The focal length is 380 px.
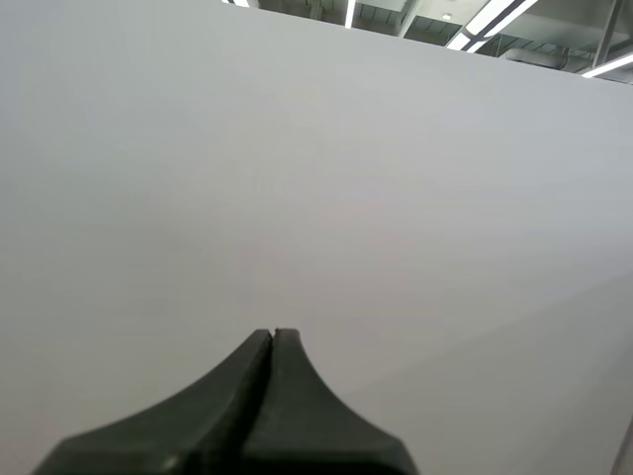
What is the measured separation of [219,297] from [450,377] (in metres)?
0.300

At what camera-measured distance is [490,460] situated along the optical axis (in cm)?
49.2

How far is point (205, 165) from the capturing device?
429mm

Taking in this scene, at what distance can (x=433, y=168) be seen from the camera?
1.384 feet

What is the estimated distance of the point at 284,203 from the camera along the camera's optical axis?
433 mm

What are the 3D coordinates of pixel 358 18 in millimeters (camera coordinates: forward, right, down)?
(4538, 471, -2663)

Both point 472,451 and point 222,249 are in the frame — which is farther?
point 472,451

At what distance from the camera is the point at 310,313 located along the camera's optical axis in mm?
459

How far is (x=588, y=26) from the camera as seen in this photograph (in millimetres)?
3773

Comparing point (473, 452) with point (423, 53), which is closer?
point (423, 53)

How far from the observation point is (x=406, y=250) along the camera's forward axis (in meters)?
0.441

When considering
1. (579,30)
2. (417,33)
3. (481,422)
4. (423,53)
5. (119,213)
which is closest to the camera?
(423,53)

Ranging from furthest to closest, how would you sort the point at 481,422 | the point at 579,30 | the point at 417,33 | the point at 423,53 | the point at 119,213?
the point at 417,33, the point at 579,30, the point at 481,422, the point at 119,213, the point at 423,53

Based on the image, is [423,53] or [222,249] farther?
[222,249]

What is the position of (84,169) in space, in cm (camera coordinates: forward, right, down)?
(43.5, -26.8, -8.2)

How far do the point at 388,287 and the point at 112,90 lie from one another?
1.246ft

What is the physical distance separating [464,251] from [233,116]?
0.300 metres

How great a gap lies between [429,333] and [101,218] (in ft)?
1.352

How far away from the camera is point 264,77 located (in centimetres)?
40.8

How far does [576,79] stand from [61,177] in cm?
57.8

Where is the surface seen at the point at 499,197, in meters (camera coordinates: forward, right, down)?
(0.427, 0.202, -0.049)

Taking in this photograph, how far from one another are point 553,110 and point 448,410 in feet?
1.219

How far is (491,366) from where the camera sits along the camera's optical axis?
46.8 centimetres
